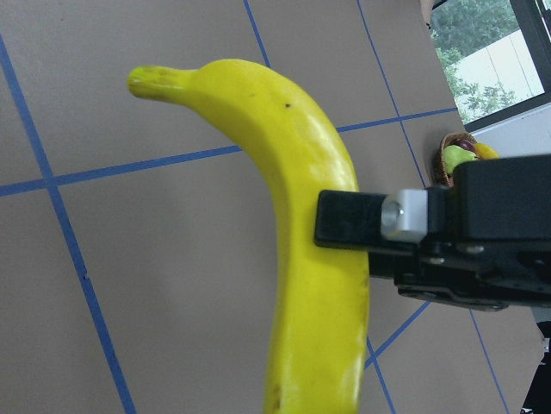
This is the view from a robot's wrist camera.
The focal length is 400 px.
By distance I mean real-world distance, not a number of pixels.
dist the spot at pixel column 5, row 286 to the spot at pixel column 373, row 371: 56 cm
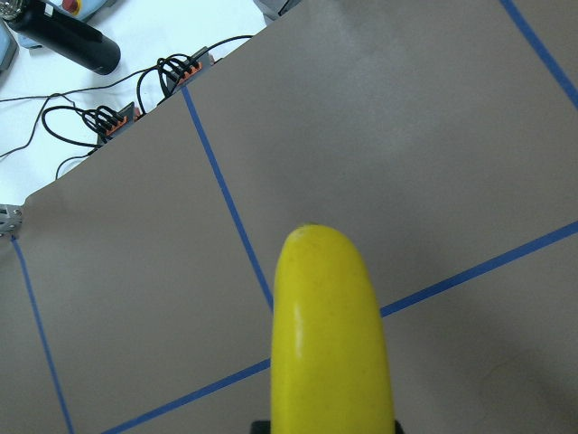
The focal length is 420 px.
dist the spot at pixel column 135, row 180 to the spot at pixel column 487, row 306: 50 cm
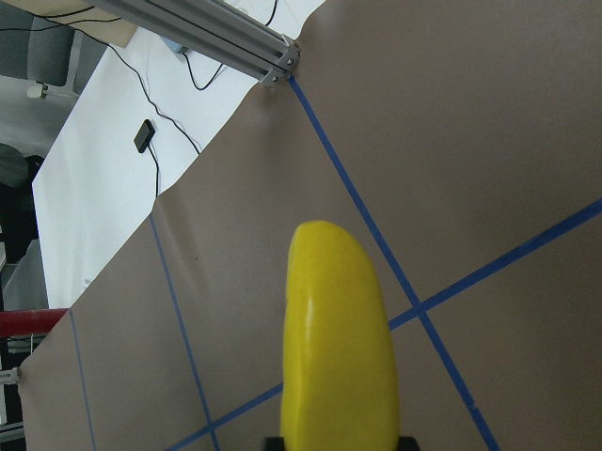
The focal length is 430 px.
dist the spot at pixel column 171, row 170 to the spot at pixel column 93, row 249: 41 cm
